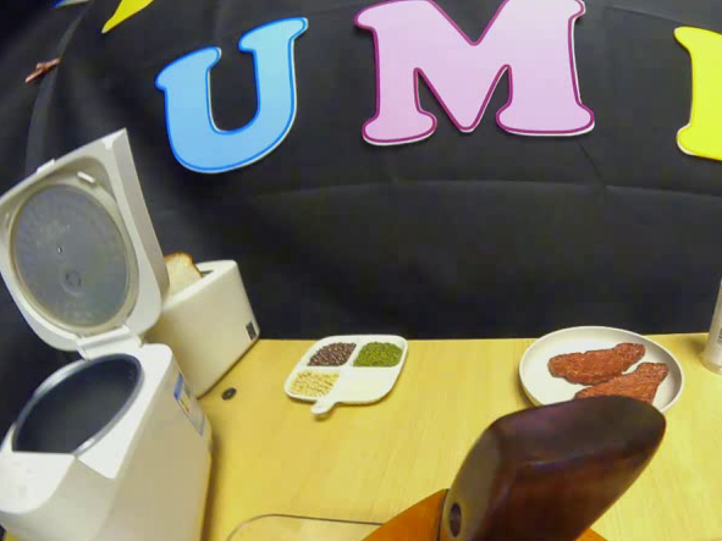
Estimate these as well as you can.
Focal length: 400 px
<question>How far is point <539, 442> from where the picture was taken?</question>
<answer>Around 5.2 cm</answer>
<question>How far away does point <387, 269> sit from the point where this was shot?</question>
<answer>Around 68.5 cm</answer>
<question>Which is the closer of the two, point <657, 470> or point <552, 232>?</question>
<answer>Point <657, 470></answer>
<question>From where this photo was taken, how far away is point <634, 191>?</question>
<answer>Around 53.0 cm</answer>
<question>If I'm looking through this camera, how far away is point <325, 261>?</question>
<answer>Around 70.5 cm</answer>
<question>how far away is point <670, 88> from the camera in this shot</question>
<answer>Around 45.0 cm</answer>
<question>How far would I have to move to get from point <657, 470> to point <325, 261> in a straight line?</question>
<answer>Around 61.3 cm</answer>
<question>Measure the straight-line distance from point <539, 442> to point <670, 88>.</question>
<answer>Around 73.1 cm</answer>
